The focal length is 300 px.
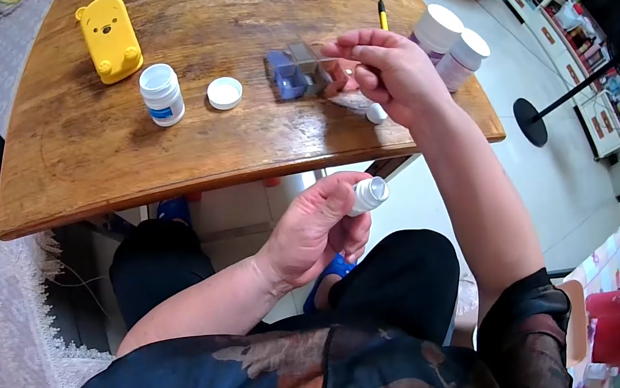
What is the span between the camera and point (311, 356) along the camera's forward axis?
25.8 centimetres

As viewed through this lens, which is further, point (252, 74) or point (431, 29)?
point (252, 74)

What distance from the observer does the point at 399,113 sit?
0.284 m

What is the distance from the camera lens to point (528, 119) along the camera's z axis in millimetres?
1607

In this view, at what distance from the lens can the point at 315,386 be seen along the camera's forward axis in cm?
21.6

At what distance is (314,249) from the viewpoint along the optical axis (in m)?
0.267

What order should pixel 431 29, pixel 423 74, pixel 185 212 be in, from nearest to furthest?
pixel 423 74, pixel 431 29, pixel 185 212

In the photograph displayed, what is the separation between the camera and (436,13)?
0.915 feet

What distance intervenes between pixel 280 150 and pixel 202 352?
0.711ft

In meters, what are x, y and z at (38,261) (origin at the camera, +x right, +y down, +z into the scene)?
(-0.599, 0.138, 0.438)

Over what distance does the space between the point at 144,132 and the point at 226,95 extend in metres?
0.103

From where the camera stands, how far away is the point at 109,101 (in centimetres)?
29.6

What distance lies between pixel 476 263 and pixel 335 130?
223 mm

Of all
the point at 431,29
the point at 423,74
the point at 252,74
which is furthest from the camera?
the point at 252,74

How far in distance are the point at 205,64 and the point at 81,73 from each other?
18.6 cm

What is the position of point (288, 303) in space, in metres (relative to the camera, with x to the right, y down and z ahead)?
(-0.064, 0.337, 0.875)

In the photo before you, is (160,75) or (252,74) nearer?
(160,75)

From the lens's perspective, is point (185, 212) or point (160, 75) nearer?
point (160, 75)

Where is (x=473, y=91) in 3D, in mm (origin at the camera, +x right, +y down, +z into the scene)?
(278, -178, 431)

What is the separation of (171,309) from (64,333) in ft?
1.488

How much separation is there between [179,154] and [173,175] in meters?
0.023

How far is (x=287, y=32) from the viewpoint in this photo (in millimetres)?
383

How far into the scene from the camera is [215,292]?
28.5 cm
